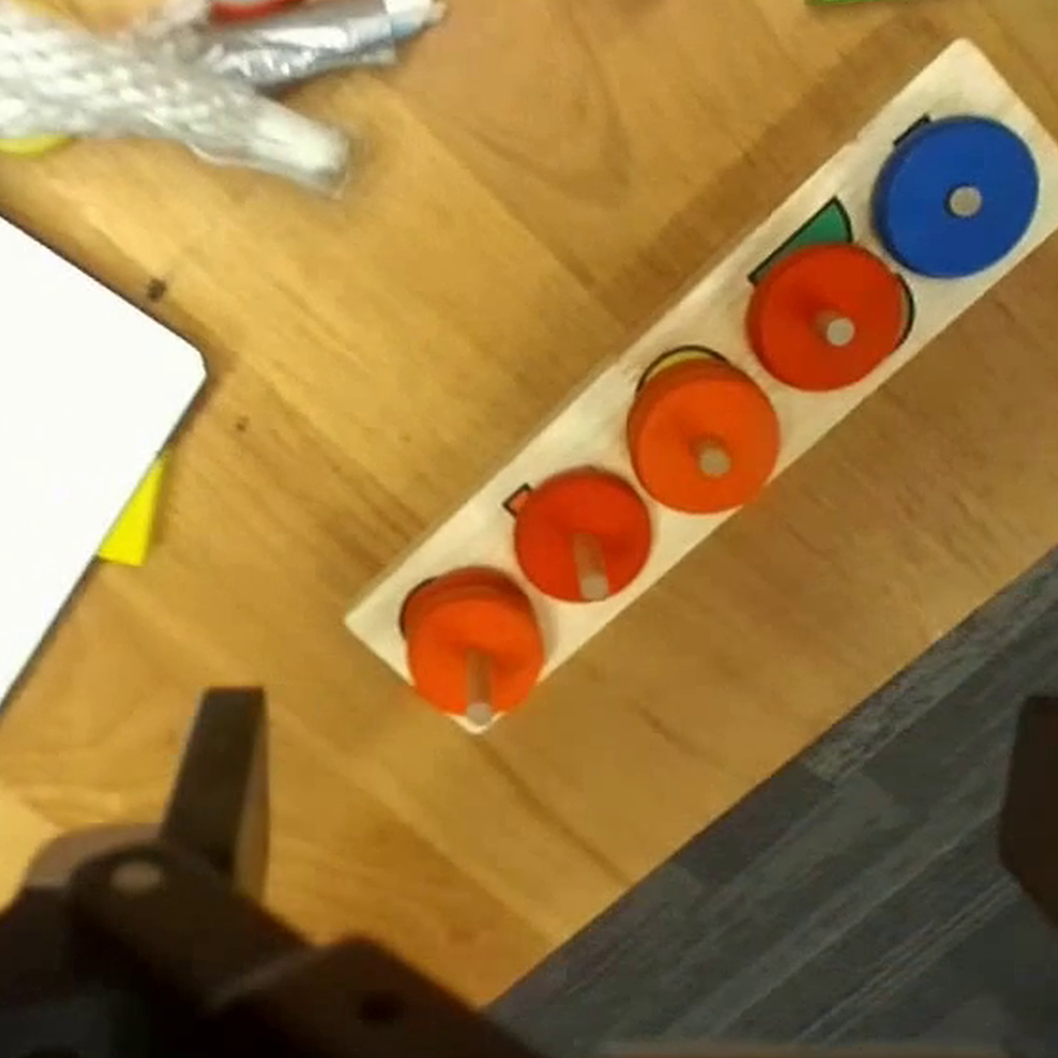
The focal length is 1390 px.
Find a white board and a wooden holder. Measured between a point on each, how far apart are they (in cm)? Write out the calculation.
White board: at (25, 361), depth ≈ 35.3 cm
Wooden holder: at (566, 439), depth ≈ 37.2 cm
Offset across the image ≈ 14.1 cm
Depth offset = 37.2 − 35.3 = 1.9 cm
Distance = √(offset across the image² + depth offset²) = √(14.1² + 1.9²) = 14.2 cm
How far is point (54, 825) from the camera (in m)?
0.44
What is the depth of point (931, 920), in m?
1.51
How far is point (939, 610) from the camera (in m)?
0.40
